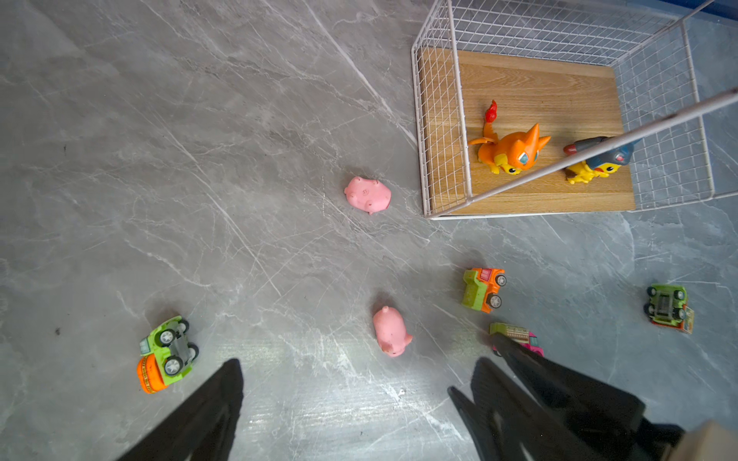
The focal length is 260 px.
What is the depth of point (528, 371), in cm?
18.1
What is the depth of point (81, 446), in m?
0.215
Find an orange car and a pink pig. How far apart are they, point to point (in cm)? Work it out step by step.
Orange car: pixel (485, 281), depth ≈ 27.4 cm
Pink pig: pixel (393, 338), depth ≈ 24.9 cm
Gap across the image ≈ 11.2 cm
Depth gap = 27.4 - 24.9 = 2.5 cm
Total distance = √(gap across the image² + depth gap²) = √(11.2² + 2.5²) = 11.5 cm
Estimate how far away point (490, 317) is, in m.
0.298
